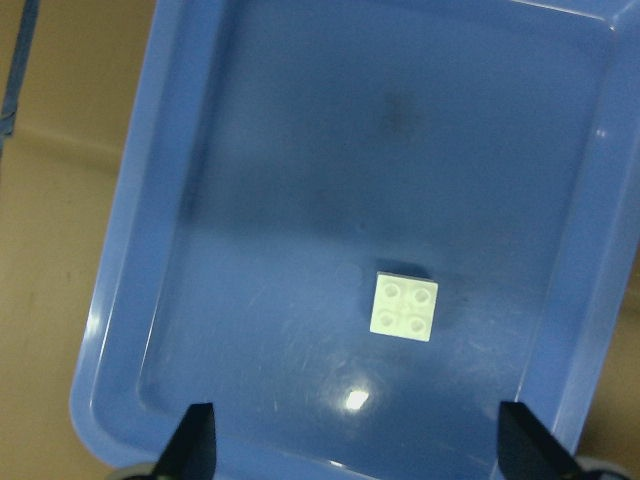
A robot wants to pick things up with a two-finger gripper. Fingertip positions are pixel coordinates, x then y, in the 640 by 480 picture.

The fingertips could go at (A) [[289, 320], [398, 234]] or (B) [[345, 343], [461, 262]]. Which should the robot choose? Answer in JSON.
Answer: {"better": "B", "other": "slips"}

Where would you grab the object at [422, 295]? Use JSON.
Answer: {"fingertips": [[354, 294], [450, 311]]}

